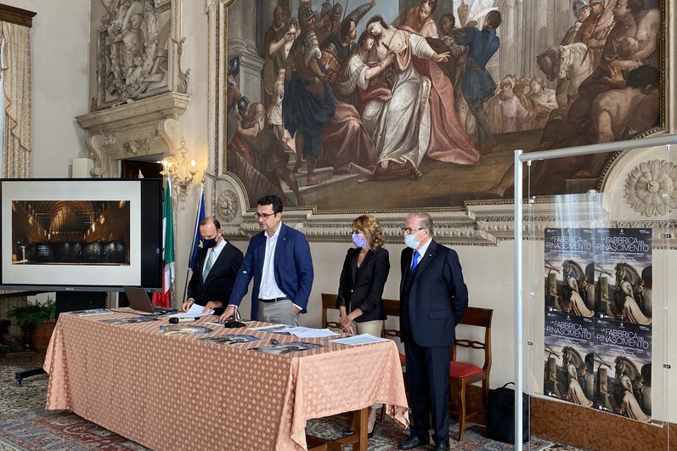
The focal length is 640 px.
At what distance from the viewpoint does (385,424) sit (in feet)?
19.3

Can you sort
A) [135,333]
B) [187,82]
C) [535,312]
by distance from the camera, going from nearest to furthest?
[535,312] < [135,333] < [187,82]

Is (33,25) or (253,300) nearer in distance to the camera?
(253,300)

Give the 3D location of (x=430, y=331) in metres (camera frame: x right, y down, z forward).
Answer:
(0.73, 0.85, 5.10)

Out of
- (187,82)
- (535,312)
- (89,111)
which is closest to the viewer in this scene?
(535,312)

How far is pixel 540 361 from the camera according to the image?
13.1ft

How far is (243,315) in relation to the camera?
9.02m

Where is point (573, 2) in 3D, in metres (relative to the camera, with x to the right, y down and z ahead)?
(2.05, -1.95, 5.57)

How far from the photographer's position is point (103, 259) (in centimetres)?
744

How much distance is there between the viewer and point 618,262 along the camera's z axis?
3.59m

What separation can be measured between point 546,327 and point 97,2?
10.8 metres

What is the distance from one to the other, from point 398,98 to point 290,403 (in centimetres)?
407

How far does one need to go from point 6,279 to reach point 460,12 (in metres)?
6.03

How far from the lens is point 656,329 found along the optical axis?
3.41m

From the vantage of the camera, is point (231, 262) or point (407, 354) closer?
point (407, 354)

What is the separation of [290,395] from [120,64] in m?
8.97

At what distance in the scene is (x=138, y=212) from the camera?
7380 mm

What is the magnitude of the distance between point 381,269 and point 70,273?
396cm

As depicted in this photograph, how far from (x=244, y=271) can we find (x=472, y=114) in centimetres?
269

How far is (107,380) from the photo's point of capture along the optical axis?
209 inches

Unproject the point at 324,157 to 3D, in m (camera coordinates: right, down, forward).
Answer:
(-0.17, -0.82, 7.69)

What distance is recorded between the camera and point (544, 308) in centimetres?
401

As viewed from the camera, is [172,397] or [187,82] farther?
[187,82]
